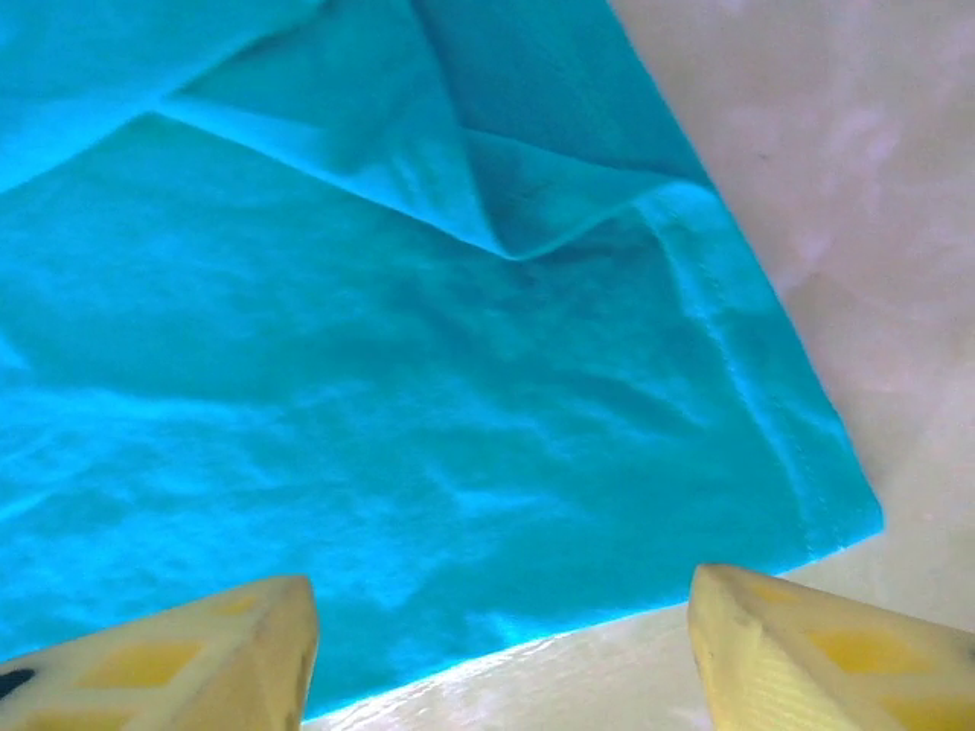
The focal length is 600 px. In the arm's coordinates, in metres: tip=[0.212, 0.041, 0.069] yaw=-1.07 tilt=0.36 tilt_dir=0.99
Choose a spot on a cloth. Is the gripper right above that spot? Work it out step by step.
Cloth: at (390, 308)
Where the gripper would land: (540, 487)
Error right in the image ≈ -0.037 m
Error up in the image ≈ 0.045 m
Image right, in the arm's axes = (cos(yaw), sin(yaw)) = (cos(-1.07), sin(-1.07)) = (0.480, -0.877)
Image up, in the arm's axes = (-sin(yaw), cos(yaw)) = (0.877, 0.480)
Move = error right × image right + error up × image up = -0.037 × (0.480, -0.877) + 0.045 × (0.877, 0.480) = (0.022, 0.054) m
Target = tip + move = (0.212, 0.041) + (0.022, 0.054) = (0.234, 0.095) m
Distance to move = √(0.022² + 0.054²) = 0.058 m
Lined up (within 0.02 m)? 0.058 ≥ 0.02, so no
